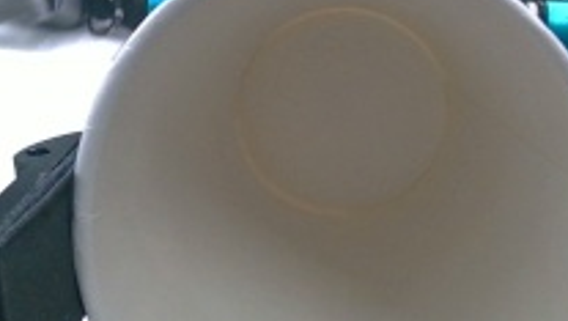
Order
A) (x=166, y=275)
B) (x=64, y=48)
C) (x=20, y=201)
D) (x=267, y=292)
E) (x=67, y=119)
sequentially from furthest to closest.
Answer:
(x=64, y=48)
(x=67, y=119)
(x=267, y=292)
(x=166, y=275)
(x=20, y=201)

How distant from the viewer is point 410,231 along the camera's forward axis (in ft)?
0.442

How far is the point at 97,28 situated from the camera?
1964 millimetres

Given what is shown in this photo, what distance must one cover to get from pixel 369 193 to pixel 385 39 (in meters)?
0.041

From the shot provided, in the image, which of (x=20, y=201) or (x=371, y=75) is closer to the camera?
(x=20, y=201)

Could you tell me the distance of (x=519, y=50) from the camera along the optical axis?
0.283 feet

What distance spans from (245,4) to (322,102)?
51mm

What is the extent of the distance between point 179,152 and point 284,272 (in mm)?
38

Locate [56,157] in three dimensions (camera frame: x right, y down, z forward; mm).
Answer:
(-34, 0, 87)

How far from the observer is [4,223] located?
0.231ft

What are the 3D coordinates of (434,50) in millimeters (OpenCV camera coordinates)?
(29, -21, 116)

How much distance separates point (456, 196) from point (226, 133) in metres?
0.051

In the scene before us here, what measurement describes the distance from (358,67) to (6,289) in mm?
85

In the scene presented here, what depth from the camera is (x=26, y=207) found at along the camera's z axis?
7.5cm

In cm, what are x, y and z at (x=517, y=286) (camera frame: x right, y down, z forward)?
(3.7, 2.0, 9.7)

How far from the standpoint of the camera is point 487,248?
0.352 ft

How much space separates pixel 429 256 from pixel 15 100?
1.581ft

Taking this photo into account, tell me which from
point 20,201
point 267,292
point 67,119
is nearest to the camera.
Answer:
point 20,201

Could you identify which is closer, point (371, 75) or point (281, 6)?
point (281, 6)

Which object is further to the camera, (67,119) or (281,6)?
(67,119)

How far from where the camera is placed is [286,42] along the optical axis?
0.127 m

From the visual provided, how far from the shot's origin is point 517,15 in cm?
8.2

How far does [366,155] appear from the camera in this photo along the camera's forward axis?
0.470 feet
